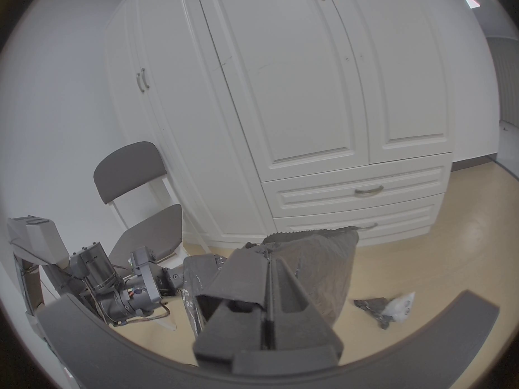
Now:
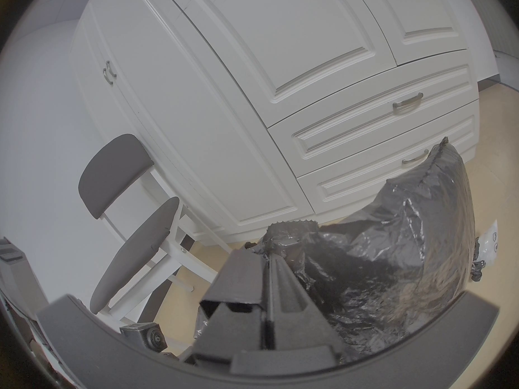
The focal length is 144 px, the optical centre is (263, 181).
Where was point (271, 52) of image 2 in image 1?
[278, 133]
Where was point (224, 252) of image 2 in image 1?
[202, 251]
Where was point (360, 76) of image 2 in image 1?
[336, 167]
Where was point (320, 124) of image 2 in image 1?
[298, 190]
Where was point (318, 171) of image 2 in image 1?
[289, 217]
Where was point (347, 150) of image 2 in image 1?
[313, 210]
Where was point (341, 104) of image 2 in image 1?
[316, 182]
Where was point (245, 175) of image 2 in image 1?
[237, 205]
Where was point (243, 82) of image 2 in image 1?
[253, 147]
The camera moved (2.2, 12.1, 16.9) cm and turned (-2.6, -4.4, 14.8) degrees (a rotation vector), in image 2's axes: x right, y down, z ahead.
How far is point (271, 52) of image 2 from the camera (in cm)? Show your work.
Same point in image 1: (278, 133)
Lens distortion: too large to triangulate
Estimated depth ~ 27.3 cm
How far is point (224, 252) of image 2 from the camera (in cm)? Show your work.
Same point in image 1: (202, 251)
Lens distortion: too large to triangulate
Estimated depth ~ 77.4 cm
